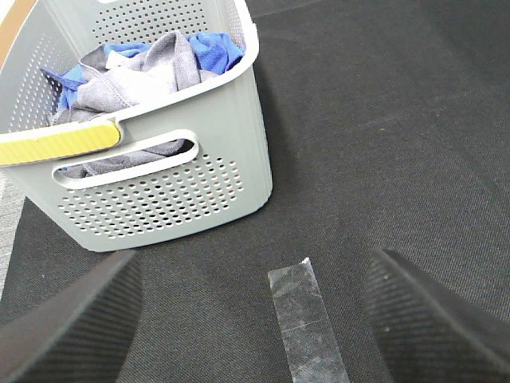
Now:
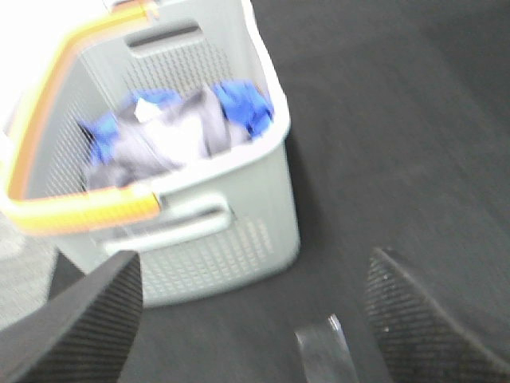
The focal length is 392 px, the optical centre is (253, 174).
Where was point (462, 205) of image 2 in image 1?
[436, 150]
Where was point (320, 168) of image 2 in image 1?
[296, 119]
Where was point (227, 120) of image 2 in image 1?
[200, 66]
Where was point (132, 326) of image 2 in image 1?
on the gripper
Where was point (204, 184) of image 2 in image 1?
[166, 109]
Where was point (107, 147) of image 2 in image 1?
[73, 92]
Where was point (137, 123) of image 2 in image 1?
[104, 69]
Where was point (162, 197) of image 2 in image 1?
[121, 122]
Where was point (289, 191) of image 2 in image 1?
[260, 130]
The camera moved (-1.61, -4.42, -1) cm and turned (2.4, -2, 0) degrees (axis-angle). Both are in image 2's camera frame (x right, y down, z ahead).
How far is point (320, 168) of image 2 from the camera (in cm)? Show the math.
In image 1: (296, 119)
Lens distortion: small
Corrected for the turn = (296, 119) rotated by (-2.4, 2, 0) degrees = (310, 135)
Shift in y = 135 - 168 = -33 px
Pixels from centre = 135 - 174 = -39 px
Depth = (focal length · move down - pixels from centre · move ahead) / shift = (392 · (-4.42) - (-39) · (-1)) / (-33) = (-1732.64 - 39) / (-33) = -1771.64 / (-33) = 53.7 cm
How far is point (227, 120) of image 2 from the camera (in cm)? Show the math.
In image 1: (200, 66)
Lens distortion: small
Corrected for the turn = (200, 66) rotated by (-2.4, 2, 0) degrees = (214, 84)
Shift in y = 84 - 120 = -36 px
Pixels from centre = 84 - 174 = -90 px
Depth = (focal length · move down - pixels from centre · move ahead) / shift = (392 · (-4.42) - (-90) · (-1)) / (-36) = (-1732.64 - 90) / (-36) = -1822.64 / (-36) = 50.6 cm
